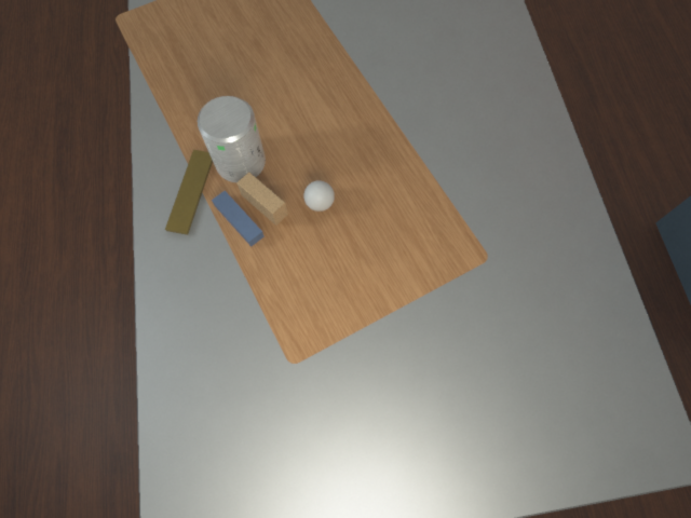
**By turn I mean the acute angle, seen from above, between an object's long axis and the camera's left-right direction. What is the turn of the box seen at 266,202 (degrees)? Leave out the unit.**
42

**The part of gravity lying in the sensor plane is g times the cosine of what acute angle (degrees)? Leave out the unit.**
69

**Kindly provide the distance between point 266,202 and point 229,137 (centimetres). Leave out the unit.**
10

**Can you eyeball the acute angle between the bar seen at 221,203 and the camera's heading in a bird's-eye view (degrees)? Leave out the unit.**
42

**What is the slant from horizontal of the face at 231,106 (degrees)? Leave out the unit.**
0

